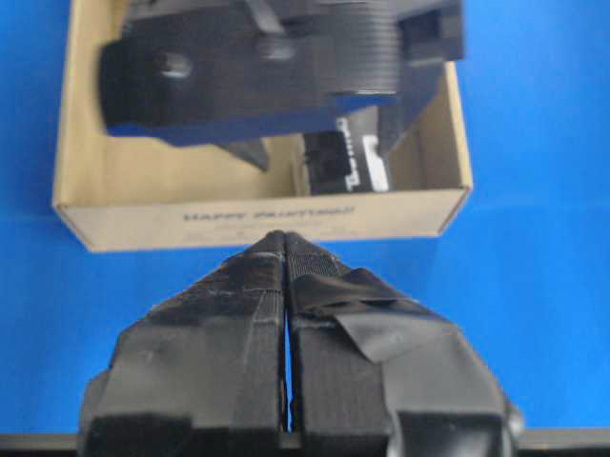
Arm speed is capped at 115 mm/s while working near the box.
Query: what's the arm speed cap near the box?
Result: 115 mm/s
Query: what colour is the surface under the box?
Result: It's bright blue.
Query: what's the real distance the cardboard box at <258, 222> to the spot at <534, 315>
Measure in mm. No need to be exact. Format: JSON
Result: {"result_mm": 157}
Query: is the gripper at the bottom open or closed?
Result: closed, or very nearly
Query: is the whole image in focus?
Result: No, the big dark object at the top is blurry.
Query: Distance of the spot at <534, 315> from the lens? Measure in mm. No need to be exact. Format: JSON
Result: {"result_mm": 327}
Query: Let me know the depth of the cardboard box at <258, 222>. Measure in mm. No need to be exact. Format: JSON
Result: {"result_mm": 312}
